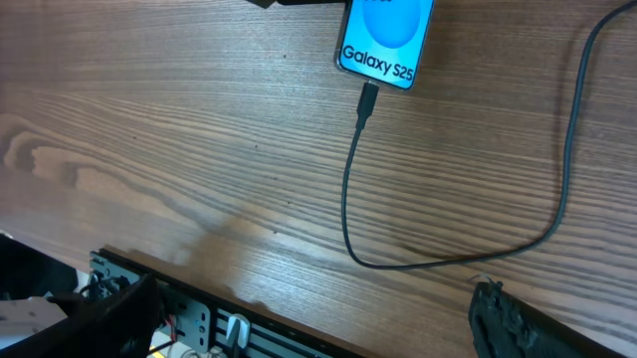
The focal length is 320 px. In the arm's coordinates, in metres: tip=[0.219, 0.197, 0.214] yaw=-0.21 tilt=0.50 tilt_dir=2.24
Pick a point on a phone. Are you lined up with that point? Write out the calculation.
Phone: pixel (381, 45)
Going straight down, the gripper lands at: (410, 190)
Offset right in the picture: about -0.015 m
Offset up in the picture: about 0.113 m
Picture right, in the arm's axes = (cos(yaw), sin(yaw)) = (cos(-0.21), sin(-0.21)) = (0.978, -0.208)
Picture up, in the arm's axes = (-sin(yaw), cos(yaw)) = (0.208, 0.978)
Move = offset right * picture right + offset up * picture up = -0.015 * (0.978, -0.208) + 0.113 * (0.208, 0.978) = (0.009, 0.114) m
Goal = tip + move = (0.219, 0.197) + (0.009, 0.114) = (0.228, 0.311) m
Distance to move = sqrt(0.009^2 + 0.114^2) = 0.114 m
Lined up (within 0.02 m)? 0.114 >= 0.02, so no
